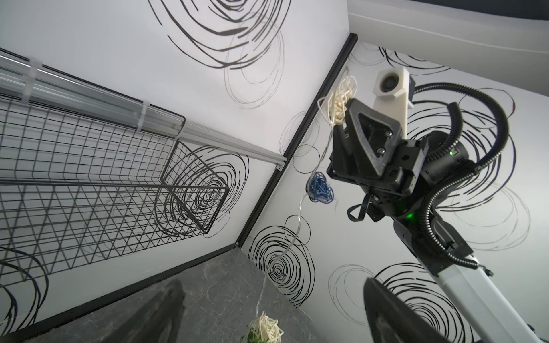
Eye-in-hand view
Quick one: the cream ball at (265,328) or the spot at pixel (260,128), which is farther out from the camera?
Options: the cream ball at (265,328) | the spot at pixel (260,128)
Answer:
the spot at pixel (260,128)
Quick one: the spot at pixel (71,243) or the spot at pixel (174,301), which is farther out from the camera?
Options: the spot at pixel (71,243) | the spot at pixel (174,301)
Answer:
the spot at pixel (71,243)
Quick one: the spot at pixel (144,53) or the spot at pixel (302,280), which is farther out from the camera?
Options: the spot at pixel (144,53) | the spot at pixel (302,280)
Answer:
the spot at pixel (302,280)
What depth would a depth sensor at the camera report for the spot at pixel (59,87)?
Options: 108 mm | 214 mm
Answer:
214 mm
